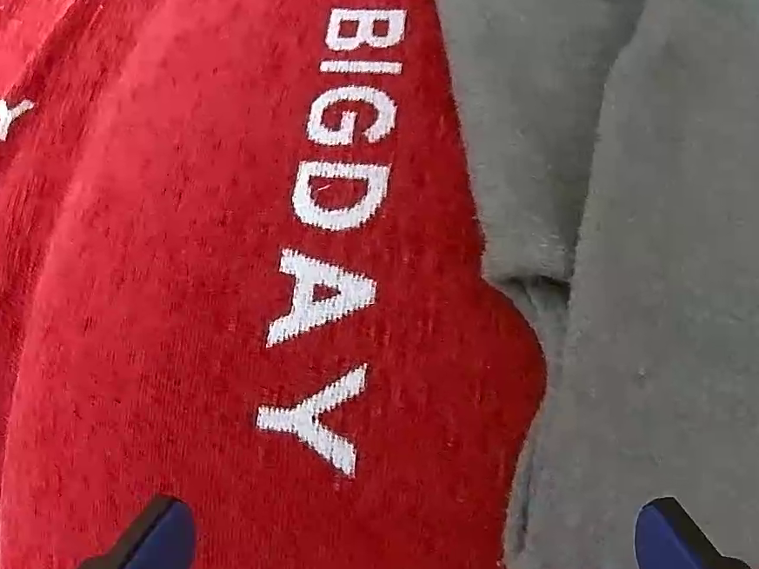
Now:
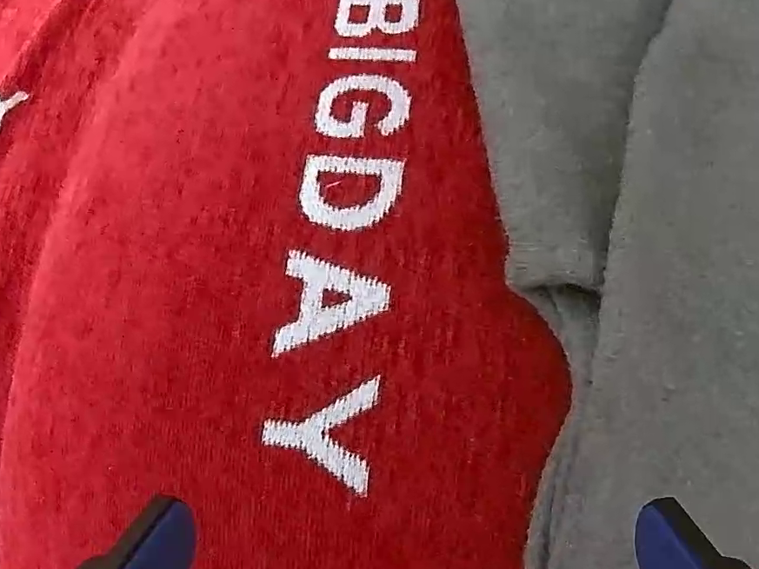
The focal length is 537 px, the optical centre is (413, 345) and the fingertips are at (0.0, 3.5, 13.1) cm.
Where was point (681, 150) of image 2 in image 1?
[650, 153]
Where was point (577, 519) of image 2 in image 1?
[552, 498]
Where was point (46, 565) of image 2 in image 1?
[47, 550]
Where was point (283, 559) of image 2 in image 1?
[273, 541]
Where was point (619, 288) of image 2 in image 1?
[588, 280]
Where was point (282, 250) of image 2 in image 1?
[276, 249]
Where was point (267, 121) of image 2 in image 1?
[262, 129]
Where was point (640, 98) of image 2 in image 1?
[608, 107]
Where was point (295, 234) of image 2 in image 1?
[287, 234]
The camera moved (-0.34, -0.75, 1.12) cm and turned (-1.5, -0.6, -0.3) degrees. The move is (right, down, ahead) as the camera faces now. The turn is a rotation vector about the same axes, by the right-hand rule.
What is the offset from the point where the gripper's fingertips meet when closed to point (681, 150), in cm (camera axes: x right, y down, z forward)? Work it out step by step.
Same point in image 1: (650, 153)
Lens distortion: too large to triangulate
Depth ≈ 15.5 cm
Right of the camera ≈ 8.9 cm
Down from the camera ≈ -6.5 cm
Offset = (right, down, depth) − fingertips = (8.9, -6.5, 15.5) − (0.0, 3.5, 13.1) = (8.9, -10.0, 2.4) cm
Would closing now pinch that exact spot? no
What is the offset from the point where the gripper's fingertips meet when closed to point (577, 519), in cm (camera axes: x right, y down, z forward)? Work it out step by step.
Same point in image 1: (552, 498)
Lens distortion: too large to triangulate
Depth ≈ 13.9 cm
Right of the camera ≈ 4.6 cm
Down from the camera ≈ 4.8 cm
Offset = (right, down, depth) − fingertips = (4.6, 4.8, 13.9) − (0.0, 3.5, 13.1) = (4.6, 1.3, 0.8) cm
Would closing now pinch that exact spot? maybe
